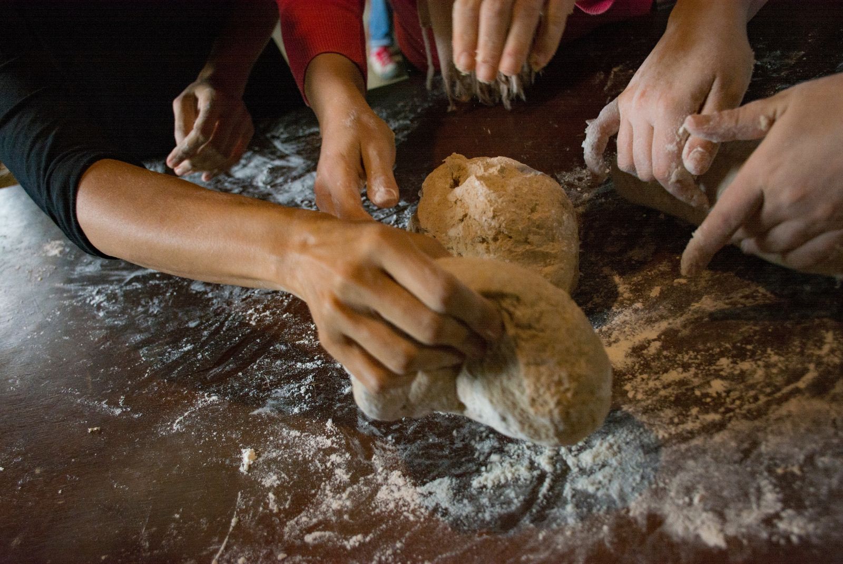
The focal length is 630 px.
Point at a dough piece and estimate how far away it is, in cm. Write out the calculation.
Position in the image: (516, 368)
Endpoints: (354, 391), (605, 351)
Size in pixels = sqrt((605 - 354)**2 + (391 - 351)**2) = 254 px
Actual size ~ 18.5 cm
Depth = focal length * actual size / size in pixels = 630 * 18.5 / 254 = 45.9 cm
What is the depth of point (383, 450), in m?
0.58
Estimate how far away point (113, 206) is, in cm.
63.5
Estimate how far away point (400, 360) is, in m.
0.43
